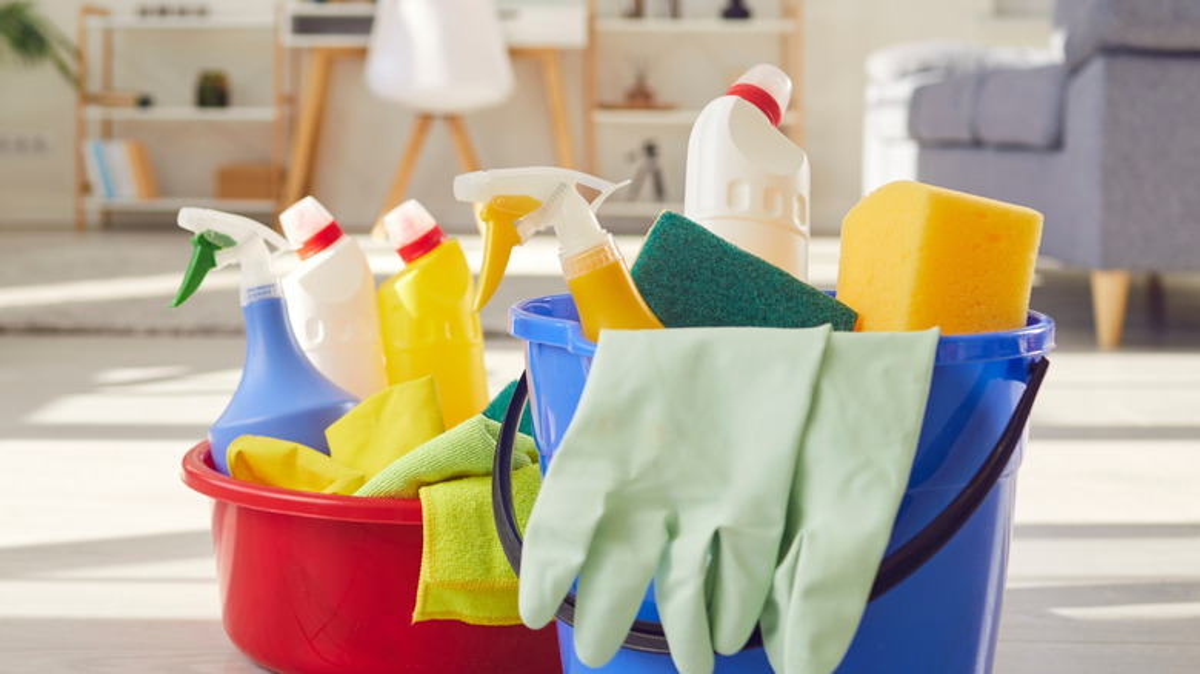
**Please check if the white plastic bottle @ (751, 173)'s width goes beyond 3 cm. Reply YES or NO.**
YES

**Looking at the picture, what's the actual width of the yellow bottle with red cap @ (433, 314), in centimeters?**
~6.3 cm

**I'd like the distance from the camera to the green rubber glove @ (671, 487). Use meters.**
~0.911 m

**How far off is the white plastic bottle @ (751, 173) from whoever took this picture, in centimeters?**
~107.0 cm

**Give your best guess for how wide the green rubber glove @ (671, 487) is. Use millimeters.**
~116 mm

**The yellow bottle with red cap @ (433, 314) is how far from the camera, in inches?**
~49.9 in

